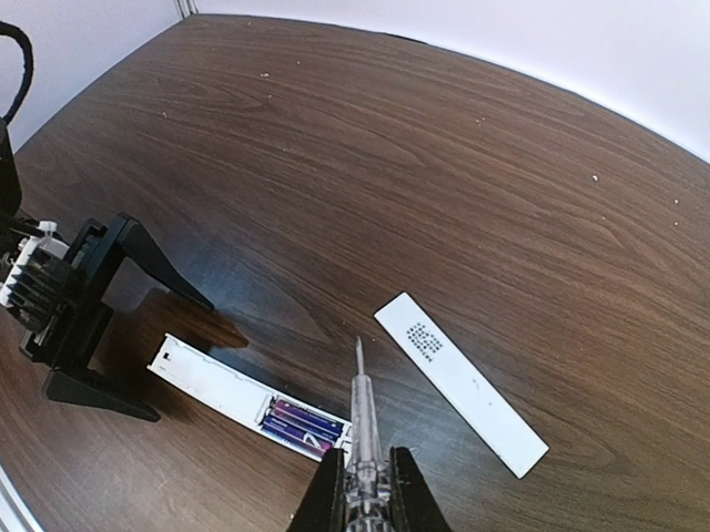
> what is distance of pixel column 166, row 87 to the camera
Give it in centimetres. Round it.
45 cm
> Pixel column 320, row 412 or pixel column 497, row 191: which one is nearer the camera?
pixel column 320, row 412
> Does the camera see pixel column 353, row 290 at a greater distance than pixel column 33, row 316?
yes
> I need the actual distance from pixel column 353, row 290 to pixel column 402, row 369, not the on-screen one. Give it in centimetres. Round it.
7 cm
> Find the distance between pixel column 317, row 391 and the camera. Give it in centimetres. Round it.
24 cm
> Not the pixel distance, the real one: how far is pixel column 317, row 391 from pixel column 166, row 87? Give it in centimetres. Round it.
47 cm
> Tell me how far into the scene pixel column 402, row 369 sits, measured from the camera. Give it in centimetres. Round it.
24 cm
